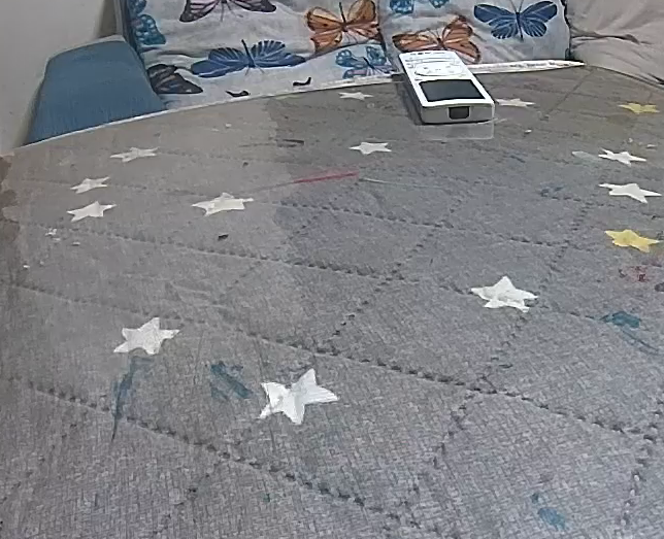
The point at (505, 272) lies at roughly 28.6 cm from the camera.
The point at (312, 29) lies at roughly 185.0 cm from the camera.
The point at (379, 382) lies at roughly 22.8 cm from the camera.
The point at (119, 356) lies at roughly 25.6 cm from the camera.
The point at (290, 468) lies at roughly 19.7 cm from the camera.
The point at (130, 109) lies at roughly 123.5 cm from the camera.
